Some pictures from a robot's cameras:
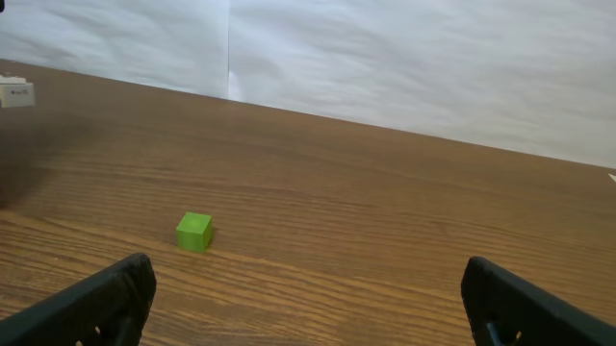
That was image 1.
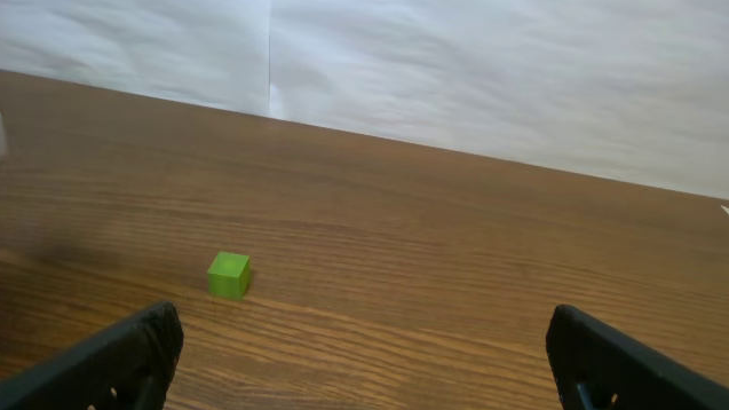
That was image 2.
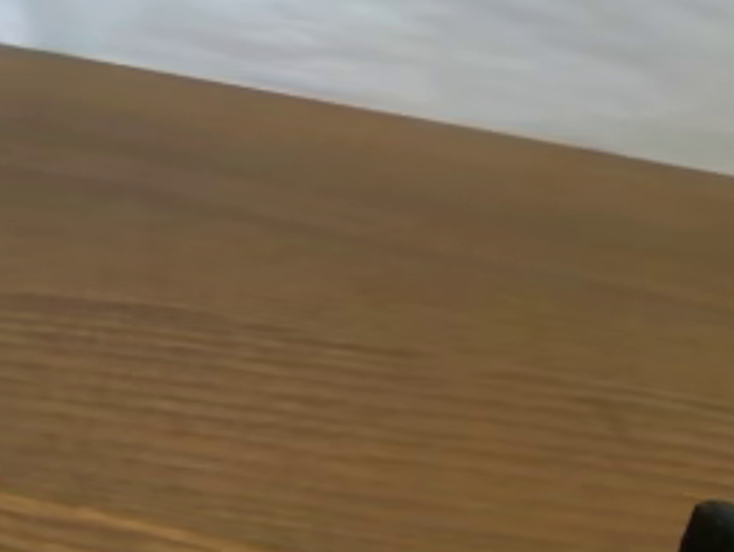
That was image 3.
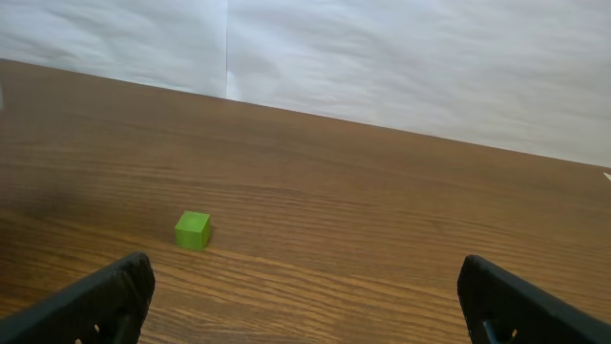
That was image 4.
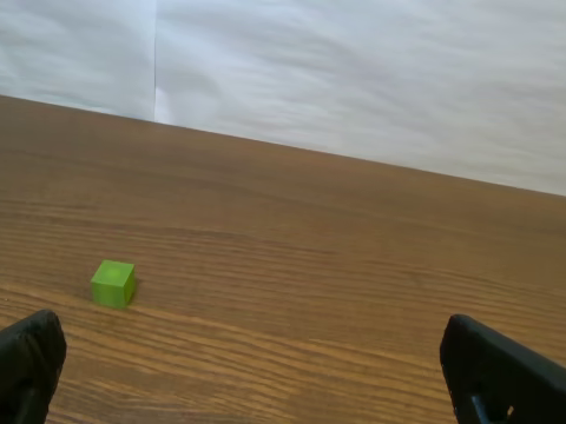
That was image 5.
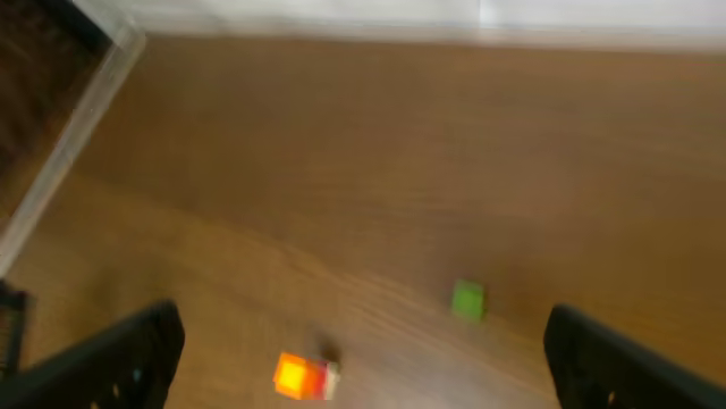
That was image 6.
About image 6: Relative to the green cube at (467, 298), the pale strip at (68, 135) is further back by 400 mm.
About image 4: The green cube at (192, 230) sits 303 mm from the camera.
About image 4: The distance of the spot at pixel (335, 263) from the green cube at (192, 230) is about 147 mm.
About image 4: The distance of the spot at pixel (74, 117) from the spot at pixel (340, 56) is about 459 mm.
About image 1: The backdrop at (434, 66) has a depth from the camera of 563 mm.
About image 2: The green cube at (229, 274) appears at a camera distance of 303 mm.
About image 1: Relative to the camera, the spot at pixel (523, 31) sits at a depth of 515 mm.
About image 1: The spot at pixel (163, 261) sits 294 mm from the camera.
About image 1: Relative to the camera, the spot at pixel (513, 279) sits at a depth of 81 mm.
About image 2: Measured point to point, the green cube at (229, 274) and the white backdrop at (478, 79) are 464 mm apart.
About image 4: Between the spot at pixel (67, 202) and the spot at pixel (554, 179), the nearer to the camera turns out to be the spot at pixel (67, 202).
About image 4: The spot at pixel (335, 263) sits 322 mm from the camera.
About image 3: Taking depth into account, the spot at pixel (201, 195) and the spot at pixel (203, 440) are 189 mm apart.
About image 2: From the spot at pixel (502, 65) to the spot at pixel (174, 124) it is 504 mm.
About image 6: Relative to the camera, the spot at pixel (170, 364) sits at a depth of 94 mm.
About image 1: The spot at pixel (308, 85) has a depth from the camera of 611 mm.
